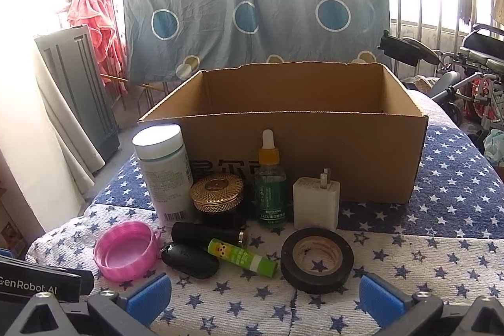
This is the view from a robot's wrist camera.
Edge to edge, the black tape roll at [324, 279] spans 6.8 cm.
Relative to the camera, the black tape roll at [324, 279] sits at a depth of 24.8 cm.
